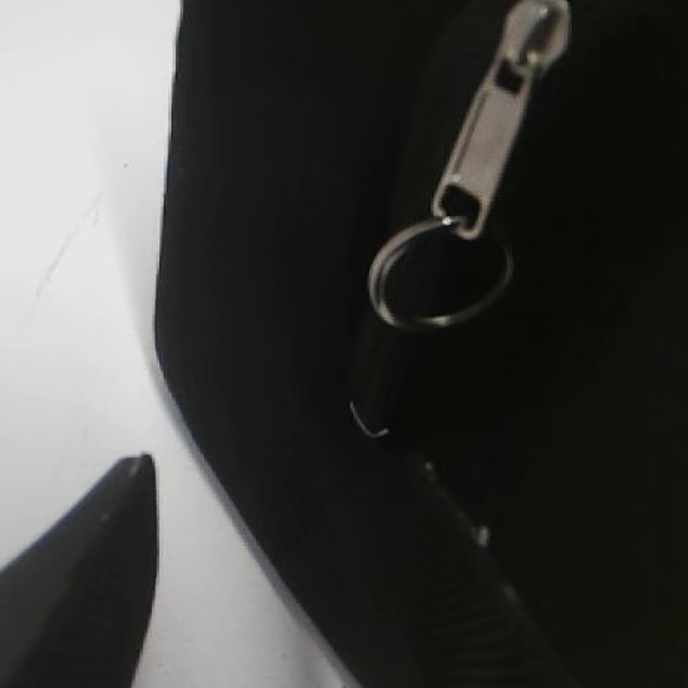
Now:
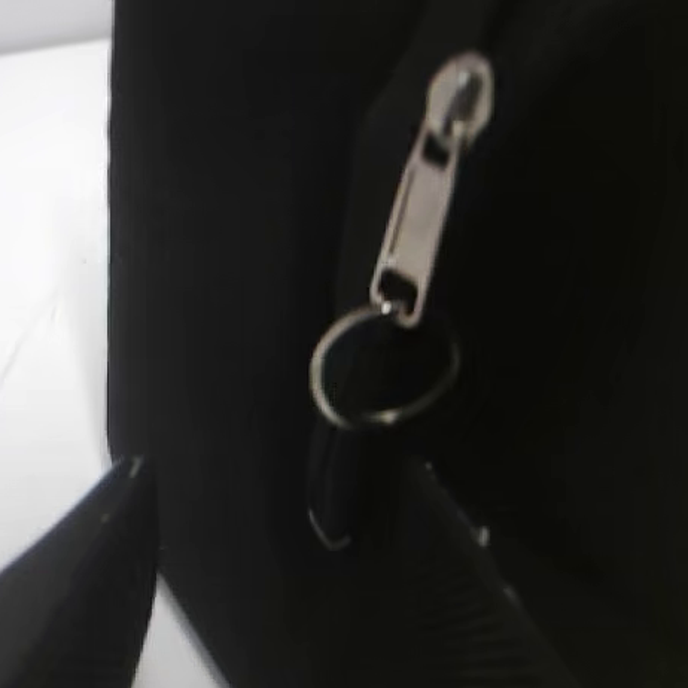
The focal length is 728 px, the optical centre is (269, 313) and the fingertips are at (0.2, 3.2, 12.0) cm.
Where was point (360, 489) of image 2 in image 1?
[404, 388]
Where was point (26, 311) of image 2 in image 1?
[70, 210]
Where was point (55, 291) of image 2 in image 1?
[98, 195]
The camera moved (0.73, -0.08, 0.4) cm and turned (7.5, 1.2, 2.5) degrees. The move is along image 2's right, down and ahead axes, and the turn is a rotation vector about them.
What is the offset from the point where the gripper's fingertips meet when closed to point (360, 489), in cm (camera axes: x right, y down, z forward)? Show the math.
Match in image 1: (404, 388)
Lens distortion: small
Without the rotation = (404, 388) rotated by (-7.5, -1.2, -2.5) degrees = (396, 480)
Disparity in x = 396 − 360 = 36 px
Pixels from centre = 396 − 269 = 127 px
Depth = (focal length × move right − pixels from centre × move ahead) / disparity = (728 × 0.73 − 127 × 0.4) / 36 = (531.44 − 50.8) / 36 = 480.64 / 36 = 13.4 cm
Right of the camera = (x − centre x) × depth / focal length = (360 − 269) × 13.4 / 728 = 1.7 cm
Down from the camera = (y − centre y) × depth / focal length = (489 − 313) × 13.4 / 728 = 3.2 cm
Offset = (right, down, depth) − fingertips = (1.7, 3.2, 13.4) − (0.2, 3.2, 12.0) = (1.5, 0.0, 1.4) cm
Between the fingers? maybe
